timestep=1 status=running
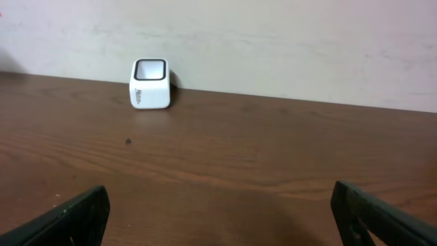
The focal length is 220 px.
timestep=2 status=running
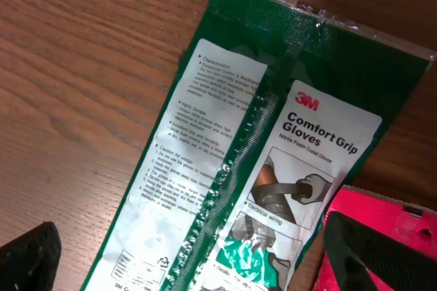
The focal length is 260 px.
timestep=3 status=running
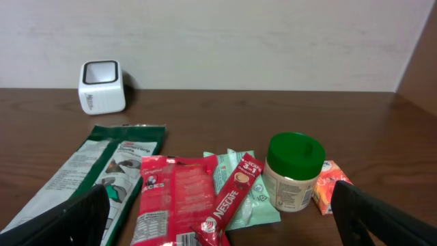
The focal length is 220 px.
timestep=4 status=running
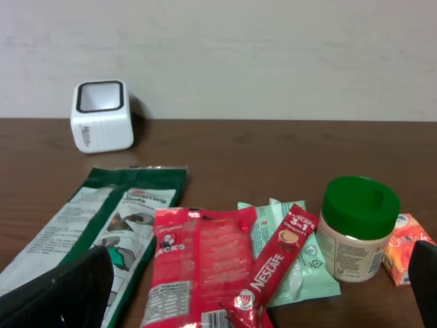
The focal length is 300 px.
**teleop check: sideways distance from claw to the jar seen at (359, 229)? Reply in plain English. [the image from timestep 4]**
Compared with the fingertips, the jar seen at (359, 229) sits off to the side by 85 millimeters to the right.

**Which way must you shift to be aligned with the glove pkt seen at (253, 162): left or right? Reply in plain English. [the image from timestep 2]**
With respect to the fingers, the glove pkt seen at (253, 162) is located on the right.

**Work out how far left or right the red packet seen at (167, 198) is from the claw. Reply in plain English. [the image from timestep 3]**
In the left-right direction, the red packet seen at (167, 198) is displaced from the claw by 58 millimeters to the left.

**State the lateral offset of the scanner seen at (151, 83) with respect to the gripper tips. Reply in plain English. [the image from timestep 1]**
The lateral move that lines the hand up with the scanner seen at (151, 83) is 142 millimeters to the left.

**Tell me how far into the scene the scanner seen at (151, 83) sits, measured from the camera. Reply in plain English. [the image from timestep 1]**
From the lens, the scanner seen at (151, 83) is about 473 millimeters away.

